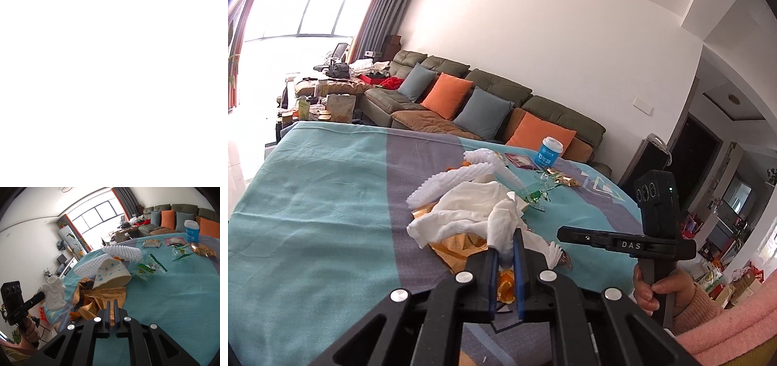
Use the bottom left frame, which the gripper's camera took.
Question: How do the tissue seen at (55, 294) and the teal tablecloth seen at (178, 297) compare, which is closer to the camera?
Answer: The teal tablecloth.

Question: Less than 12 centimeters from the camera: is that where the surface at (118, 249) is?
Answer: No.

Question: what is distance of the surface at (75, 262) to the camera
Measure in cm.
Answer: Approximately 284.6 centimeters.

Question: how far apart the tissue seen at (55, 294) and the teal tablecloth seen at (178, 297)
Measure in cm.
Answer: Approximately 23.5 centimeters.

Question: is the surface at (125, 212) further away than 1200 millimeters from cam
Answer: Yes.

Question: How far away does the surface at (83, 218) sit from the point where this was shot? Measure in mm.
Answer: Approximately 3752 millimeters.

